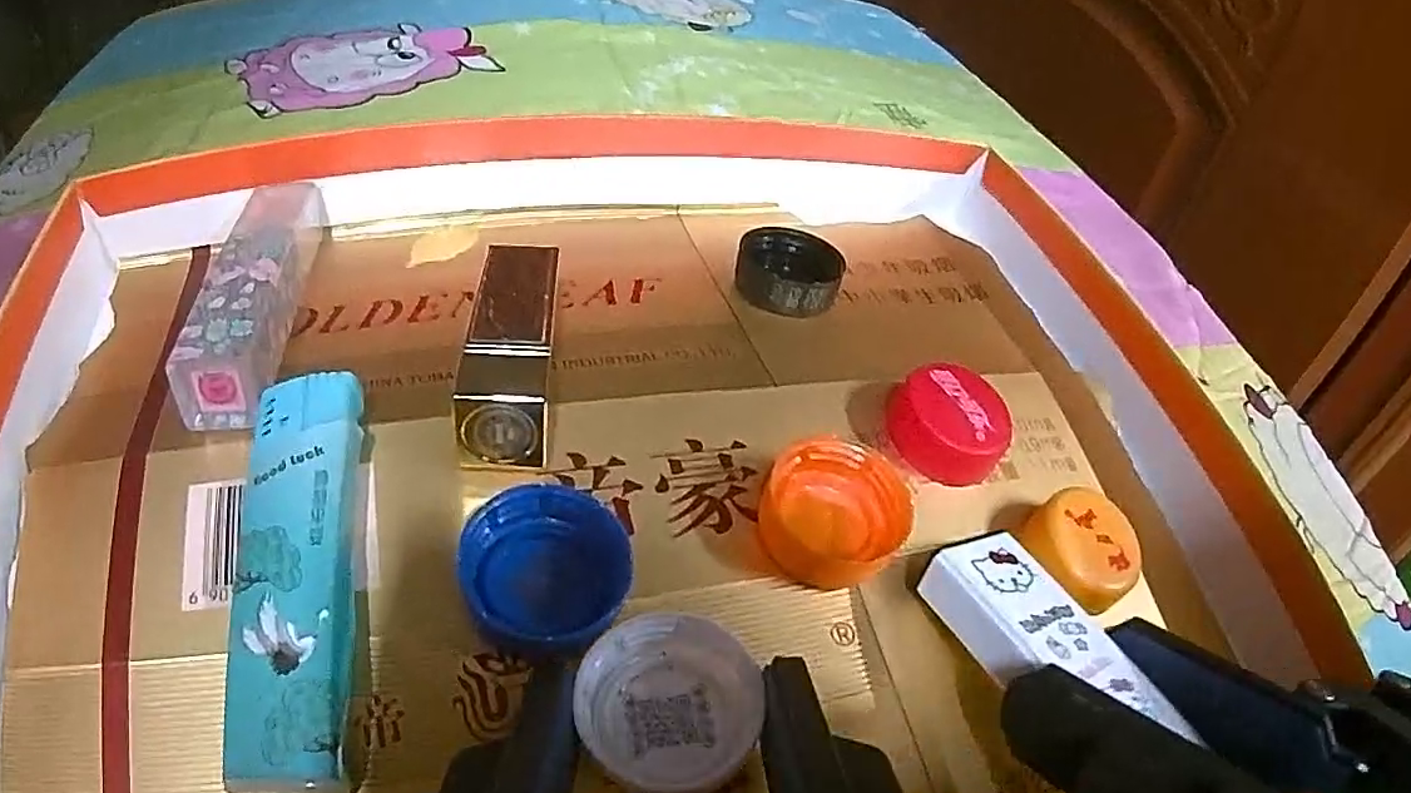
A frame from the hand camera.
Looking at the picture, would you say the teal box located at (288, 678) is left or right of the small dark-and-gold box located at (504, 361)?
left

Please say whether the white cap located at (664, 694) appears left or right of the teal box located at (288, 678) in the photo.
right

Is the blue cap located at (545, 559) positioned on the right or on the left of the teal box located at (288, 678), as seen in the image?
right

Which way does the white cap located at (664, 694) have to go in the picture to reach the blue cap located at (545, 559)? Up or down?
up

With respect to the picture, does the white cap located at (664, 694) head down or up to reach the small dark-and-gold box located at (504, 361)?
up

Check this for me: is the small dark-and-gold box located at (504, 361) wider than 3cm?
no

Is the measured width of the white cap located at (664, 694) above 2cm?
yes

